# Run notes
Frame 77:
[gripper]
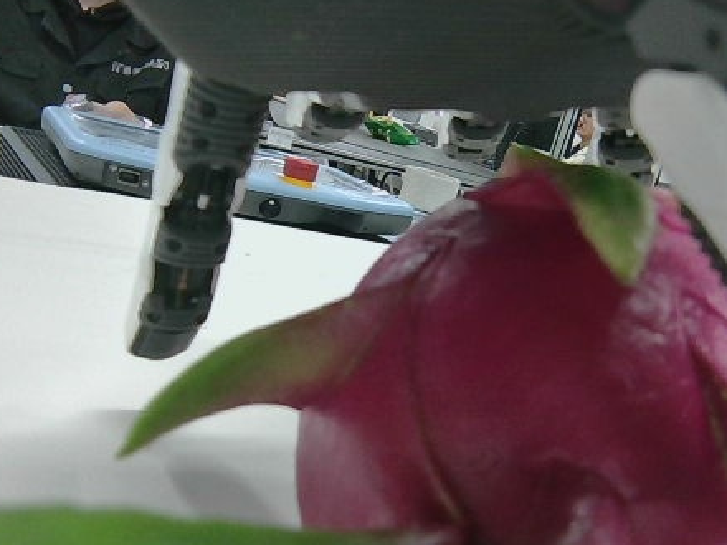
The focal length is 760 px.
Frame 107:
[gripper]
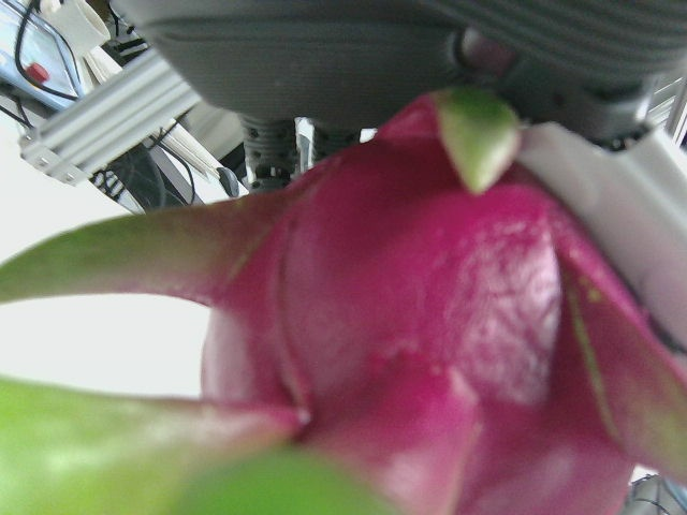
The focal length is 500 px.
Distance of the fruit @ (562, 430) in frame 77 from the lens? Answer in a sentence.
In camera coordinates, the fruit @ (562, 430) in frame 77 has a depth of 4.0 inches.
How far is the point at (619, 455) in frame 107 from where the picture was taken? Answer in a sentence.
Looking through the camera, the point at (619, 455) in frame 107 is about 3.1 inches away.
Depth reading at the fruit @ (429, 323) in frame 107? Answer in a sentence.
The depth of the fruit @ (429, 323) in frame 107 is 2.9 inches.
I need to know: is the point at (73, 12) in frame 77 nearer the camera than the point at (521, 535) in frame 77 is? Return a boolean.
False
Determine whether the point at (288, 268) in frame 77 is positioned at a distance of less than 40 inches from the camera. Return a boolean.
True
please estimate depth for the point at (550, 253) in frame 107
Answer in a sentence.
From the lens, the point at (550, 253) in frame 107 is about 3.1 inches away.
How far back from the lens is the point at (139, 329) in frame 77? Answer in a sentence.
The point at (139, 329) in frame 77 sits 7.5 inches from the camera.
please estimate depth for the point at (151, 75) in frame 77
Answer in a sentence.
The point at (151, 75) in frame 77 lies at roughly 54.5 inches from the camera.
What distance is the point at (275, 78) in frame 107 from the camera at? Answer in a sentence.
The camera is separated from the point at (275, 78) in frame 107 by 3.5 inches.
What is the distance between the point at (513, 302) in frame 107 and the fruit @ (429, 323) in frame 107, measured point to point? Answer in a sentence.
The actual distance between the point at (513, 302) in frame 107 and the fruit @ (429, 323) in frame 107 is close to 0.5 inches.
